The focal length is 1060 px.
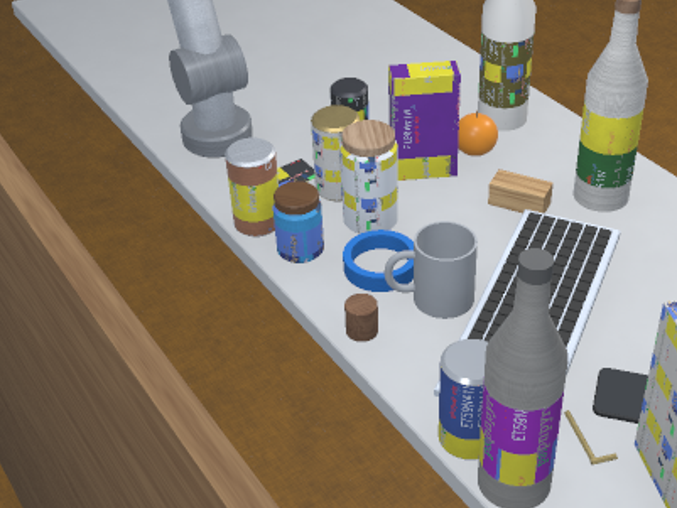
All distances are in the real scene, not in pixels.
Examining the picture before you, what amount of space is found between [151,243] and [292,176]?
980 millimetres

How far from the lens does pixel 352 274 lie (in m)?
1.34

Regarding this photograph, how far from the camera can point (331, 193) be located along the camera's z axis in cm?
147.9

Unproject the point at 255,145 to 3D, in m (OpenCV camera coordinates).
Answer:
(-0.108, -0.141, 1.389)

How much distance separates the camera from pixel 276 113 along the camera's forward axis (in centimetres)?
167.7

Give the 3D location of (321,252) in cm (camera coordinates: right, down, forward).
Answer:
(-2.2, -0.2, 139.4)

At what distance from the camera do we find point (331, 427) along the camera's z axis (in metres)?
2.00

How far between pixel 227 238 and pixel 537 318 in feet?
2.05

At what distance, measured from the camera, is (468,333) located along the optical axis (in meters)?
1.26

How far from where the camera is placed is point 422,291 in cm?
128.6

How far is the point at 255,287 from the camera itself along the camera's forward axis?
2312mm

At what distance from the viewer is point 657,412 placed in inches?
41.57

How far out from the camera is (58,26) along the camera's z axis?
6.365 feet

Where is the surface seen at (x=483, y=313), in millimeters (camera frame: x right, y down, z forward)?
(175, 71, 1278)
